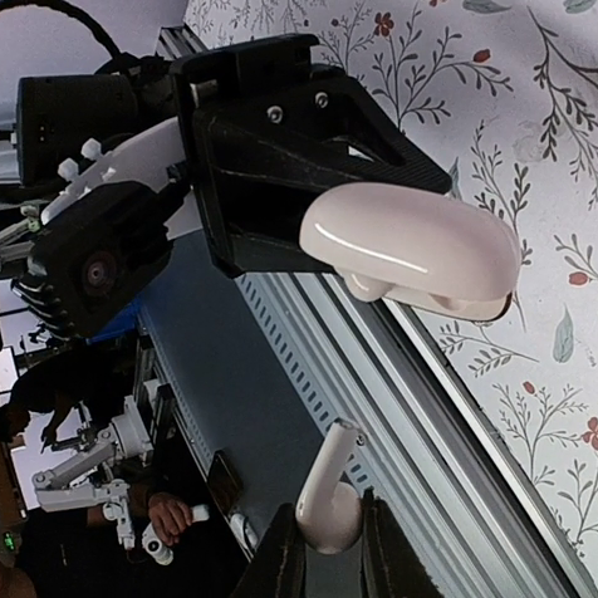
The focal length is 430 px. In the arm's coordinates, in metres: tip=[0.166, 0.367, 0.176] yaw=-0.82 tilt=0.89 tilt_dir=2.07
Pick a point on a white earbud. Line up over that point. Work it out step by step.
White earbud: pixel (326, 496)
Where the gripper would land: (576, 343)
Offset right in the picture ≈ 0.006 m, ignoring height (the point only appears left of the landing spot because of the viewpoint)
Offset up in the picture ≈ 0.015 m, ignoring height (the point only appears below the landing spot because of the viewpoint)
Picture right, in the arm's axes = (cos(yaw), sin(yaw)) = (cos(-0.82), sin(-0.82)) = (0.682, -0.731)
Picture up, in the arm's axes = (-sin(yaw), cos(yaw)) = (0.731, 0.682)
Move = offset right × picture right + offset up × picture up = 0.006 × (0.682, -0.731) + 0.015 × (0.731, 0.682) = (0.015, 0.006) m
Goal = tip + move = (0.166, 0.367) + (0.015, 0.006) = (0.181, 0.373) m
Distance to move = √(0.015² + 0.006²) = 0.016 m
Lined up before the move (within 0.02 m)? 0.016 < 0.02, so yes
